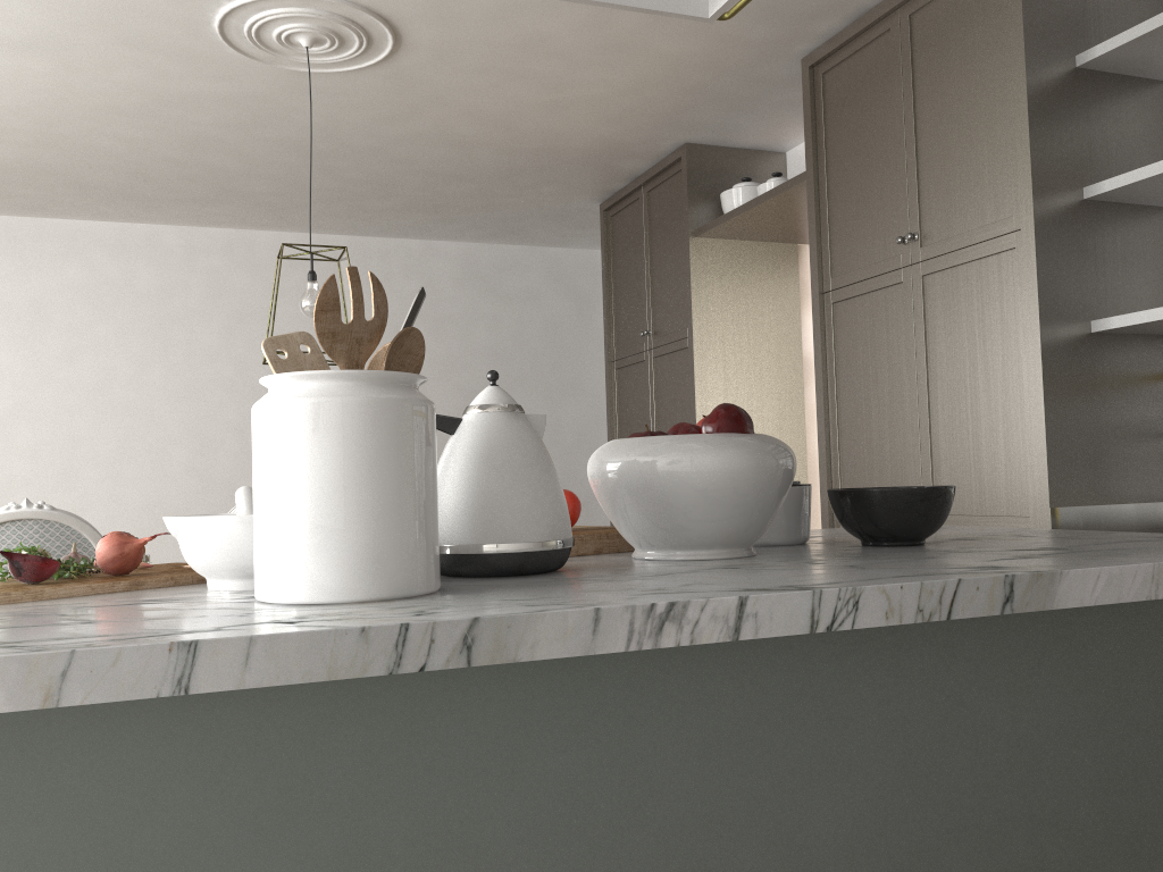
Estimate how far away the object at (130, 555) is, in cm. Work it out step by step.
Edges: (95, 563), (168, 532)
Actual span ~ 9.1 cm
Apparent span = sqrt((168 - 95)**2 + (563 - 532)**2) = 79 px
Focal length ~ 1010 px
Depth = focal length * actual span / apparent span = 1010 * 9.1 / 79 = 116.3 cm
